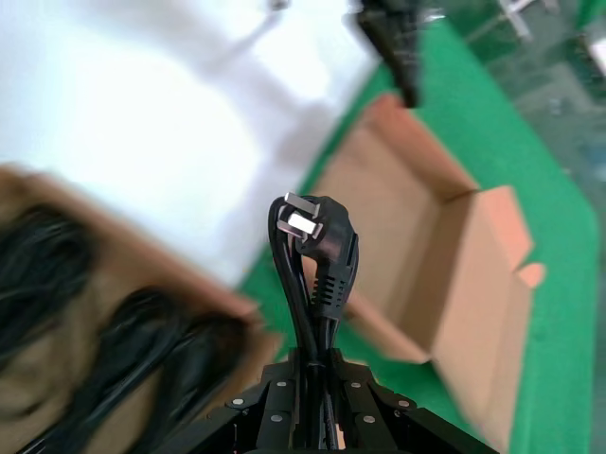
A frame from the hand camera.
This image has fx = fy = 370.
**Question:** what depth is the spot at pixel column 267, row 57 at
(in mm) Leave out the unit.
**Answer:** 437

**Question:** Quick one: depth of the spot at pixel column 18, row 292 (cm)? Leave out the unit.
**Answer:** 22.6

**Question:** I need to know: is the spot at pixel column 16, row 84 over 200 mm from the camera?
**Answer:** yes

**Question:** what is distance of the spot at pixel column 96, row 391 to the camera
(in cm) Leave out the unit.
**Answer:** 24.8

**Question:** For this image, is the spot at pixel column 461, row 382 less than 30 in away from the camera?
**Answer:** yes

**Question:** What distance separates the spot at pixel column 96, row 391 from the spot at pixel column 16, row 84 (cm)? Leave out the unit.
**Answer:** 24.5

